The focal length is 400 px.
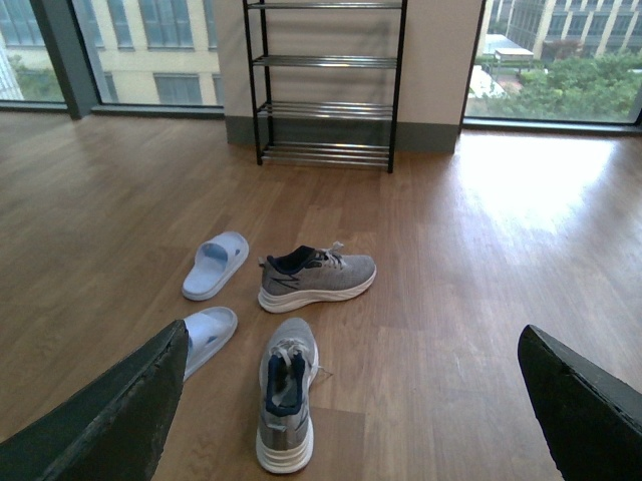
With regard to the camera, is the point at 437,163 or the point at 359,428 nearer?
the point at 359,428

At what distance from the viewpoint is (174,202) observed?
1.209 m

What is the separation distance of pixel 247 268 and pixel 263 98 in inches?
33.93

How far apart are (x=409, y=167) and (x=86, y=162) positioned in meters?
1.191

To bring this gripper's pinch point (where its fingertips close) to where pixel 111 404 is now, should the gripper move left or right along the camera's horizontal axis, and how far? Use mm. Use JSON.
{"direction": "left", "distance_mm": 45}

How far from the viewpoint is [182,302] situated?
0.839 meters

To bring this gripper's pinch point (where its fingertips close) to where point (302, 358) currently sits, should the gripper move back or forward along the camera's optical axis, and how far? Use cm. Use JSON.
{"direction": "forward", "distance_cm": 45.7}

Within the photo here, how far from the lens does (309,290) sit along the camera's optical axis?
2.620ft

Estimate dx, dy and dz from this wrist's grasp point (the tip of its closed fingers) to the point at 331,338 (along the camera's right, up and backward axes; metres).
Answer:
(0.012, -0.152, -0.650)

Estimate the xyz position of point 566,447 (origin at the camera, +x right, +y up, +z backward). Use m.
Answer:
(0.051, -0.042, -0.082)

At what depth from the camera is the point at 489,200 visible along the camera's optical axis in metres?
1.231

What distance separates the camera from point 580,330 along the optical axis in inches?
30.25

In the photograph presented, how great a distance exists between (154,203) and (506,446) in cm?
107.6

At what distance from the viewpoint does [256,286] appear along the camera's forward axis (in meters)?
0.858

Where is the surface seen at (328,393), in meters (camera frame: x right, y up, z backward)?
(0.012, -0.242, -0.652)

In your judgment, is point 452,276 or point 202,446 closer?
point 202,446

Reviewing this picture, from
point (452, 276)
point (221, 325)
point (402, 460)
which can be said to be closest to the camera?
point (402, 460)

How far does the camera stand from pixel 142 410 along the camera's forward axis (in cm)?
7.8

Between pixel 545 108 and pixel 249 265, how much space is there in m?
1.626

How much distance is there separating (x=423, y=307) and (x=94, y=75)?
2008 mm

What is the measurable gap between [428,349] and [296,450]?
1.018ft

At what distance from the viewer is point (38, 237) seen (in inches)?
40.76

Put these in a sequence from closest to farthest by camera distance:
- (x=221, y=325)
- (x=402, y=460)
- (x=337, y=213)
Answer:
(x=402, y=460) → (x=221, y=325) → (x=337, y=213)

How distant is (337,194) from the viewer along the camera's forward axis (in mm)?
1260

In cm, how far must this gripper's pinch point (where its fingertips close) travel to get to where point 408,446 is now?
56.1

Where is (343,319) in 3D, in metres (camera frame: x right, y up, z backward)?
(0.044, -0.146, -0.792)

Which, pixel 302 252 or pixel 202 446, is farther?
pixel 302 252
